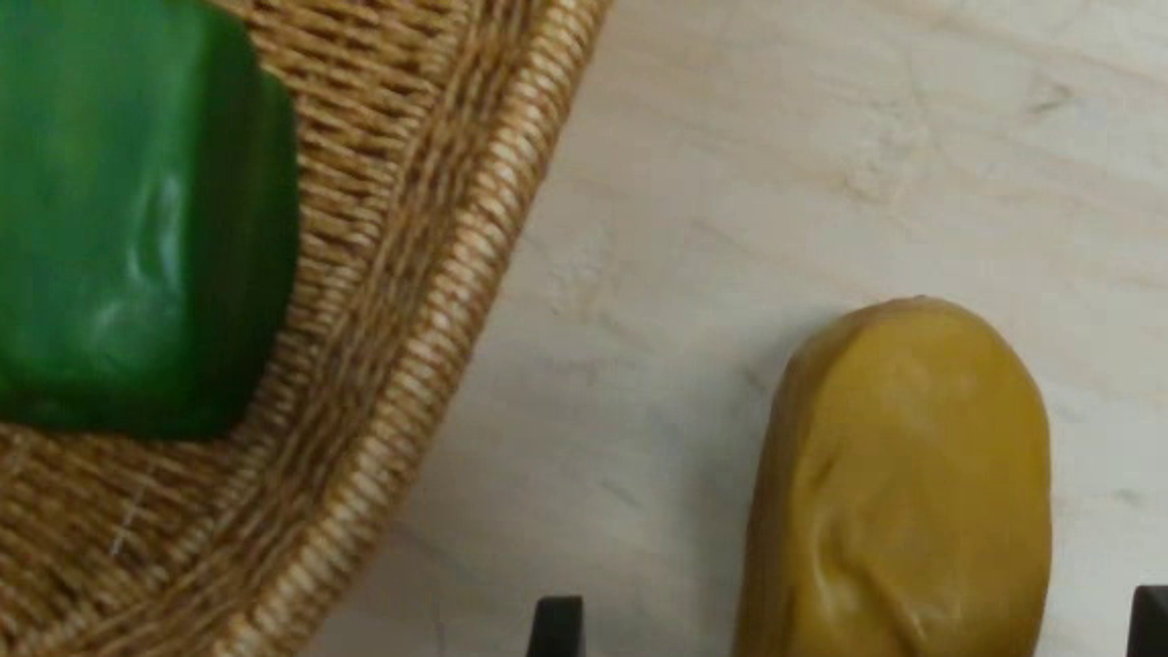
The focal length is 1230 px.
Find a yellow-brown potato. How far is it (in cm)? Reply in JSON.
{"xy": [896, 538], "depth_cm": 22.1}
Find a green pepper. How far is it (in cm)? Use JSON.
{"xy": [133, 214], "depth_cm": 21.4}
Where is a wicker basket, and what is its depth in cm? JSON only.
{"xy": [430, 306], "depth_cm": 20.3}
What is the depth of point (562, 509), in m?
0.274
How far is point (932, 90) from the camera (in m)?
0.289
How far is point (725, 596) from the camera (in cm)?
26.9
